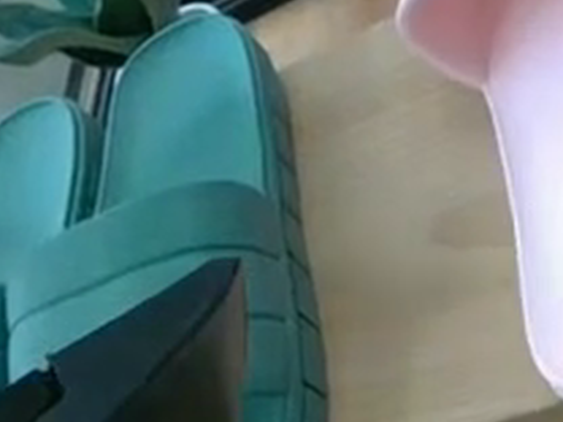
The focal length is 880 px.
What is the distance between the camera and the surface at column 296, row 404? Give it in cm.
27.5
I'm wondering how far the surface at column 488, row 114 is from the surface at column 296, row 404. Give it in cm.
12.8
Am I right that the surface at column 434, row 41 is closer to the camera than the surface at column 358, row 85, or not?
yes
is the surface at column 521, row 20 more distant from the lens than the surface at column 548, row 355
yes
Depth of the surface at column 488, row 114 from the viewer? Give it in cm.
32.1
